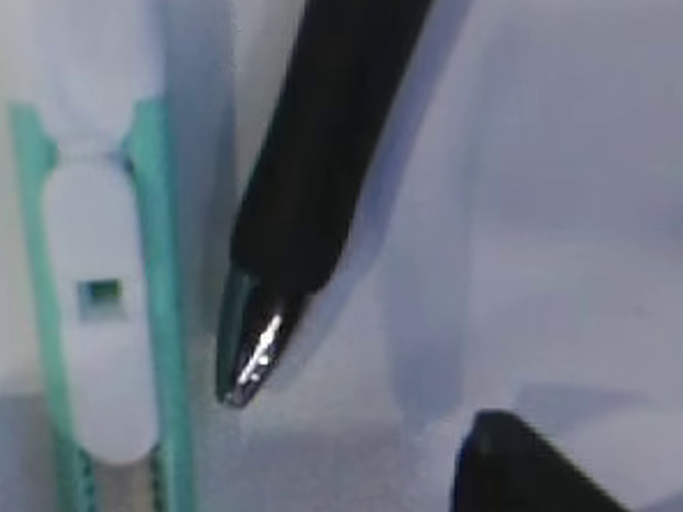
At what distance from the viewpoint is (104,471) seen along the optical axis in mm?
127

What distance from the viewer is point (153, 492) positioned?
0.128m

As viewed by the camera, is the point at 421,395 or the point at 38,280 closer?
the point at 38,280

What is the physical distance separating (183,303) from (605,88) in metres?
0.051

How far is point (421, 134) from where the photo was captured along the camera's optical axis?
12.2 centimetres

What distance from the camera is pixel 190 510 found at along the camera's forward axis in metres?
0.133

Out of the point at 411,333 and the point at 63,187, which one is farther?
the point at 411,333

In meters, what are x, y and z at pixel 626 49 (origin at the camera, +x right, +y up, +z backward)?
(0.029, 0.022, -0.122)

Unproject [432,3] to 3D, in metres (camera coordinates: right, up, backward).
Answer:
(0.009, 0.025, -0.113)

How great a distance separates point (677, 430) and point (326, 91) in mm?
61

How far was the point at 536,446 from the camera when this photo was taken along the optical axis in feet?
0.365

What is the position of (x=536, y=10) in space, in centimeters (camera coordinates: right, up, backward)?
(2.0, 2.5, -11.9)

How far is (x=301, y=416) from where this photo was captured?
0.435ft

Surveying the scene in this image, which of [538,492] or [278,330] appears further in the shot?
[278,330]

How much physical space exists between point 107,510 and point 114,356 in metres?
0.025

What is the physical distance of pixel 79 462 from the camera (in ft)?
0.399

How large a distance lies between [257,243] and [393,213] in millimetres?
17

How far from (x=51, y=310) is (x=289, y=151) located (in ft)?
0.095

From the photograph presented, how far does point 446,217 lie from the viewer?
12.6 cm

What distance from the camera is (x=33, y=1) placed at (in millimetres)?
108
